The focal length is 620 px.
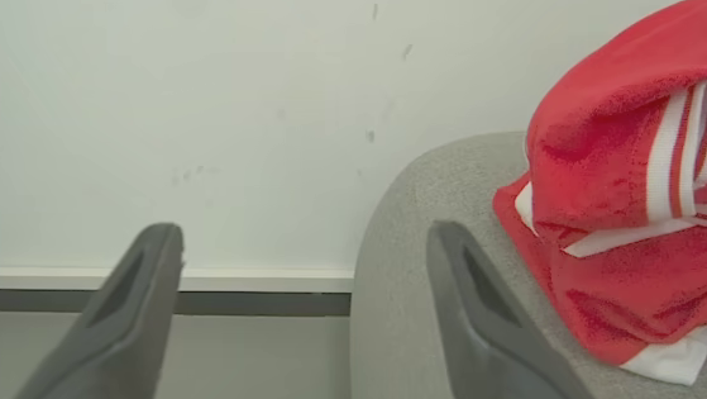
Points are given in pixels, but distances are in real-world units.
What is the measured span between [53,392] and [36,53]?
58.9cm

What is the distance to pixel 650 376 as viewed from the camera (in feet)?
0.867

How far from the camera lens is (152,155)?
630 millimetres

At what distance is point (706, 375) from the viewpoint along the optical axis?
264 mm

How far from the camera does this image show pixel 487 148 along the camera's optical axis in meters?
0.446

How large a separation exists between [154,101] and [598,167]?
18.31 inches

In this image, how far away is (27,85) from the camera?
591 mm

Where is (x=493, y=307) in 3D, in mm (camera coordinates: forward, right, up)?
(91, 21, -16)

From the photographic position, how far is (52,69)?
581mm

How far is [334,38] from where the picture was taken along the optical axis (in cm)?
56.6

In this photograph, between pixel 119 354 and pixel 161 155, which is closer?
pixel 119 354

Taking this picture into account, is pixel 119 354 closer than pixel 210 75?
Yes

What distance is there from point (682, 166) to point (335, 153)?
42.7 cm

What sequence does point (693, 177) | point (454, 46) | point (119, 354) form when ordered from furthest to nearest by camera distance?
point (454, 46) → point (693, 177) → point (119, 354)

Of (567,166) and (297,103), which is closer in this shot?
(567,166)

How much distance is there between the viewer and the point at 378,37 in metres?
0.566

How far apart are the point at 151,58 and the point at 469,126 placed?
12.26 inches

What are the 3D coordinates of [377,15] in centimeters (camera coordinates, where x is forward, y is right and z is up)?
(55.6, 2.2, 16.4)

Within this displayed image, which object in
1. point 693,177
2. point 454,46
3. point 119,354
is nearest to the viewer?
point 119,354

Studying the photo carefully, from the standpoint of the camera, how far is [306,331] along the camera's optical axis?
0.743m

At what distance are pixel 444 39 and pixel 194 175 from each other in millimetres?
286

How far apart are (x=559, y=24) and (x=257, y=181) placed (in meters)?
0.326

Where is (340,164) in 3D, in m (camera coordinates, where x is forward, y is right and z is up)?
(0.636, -0.012, 0.038)
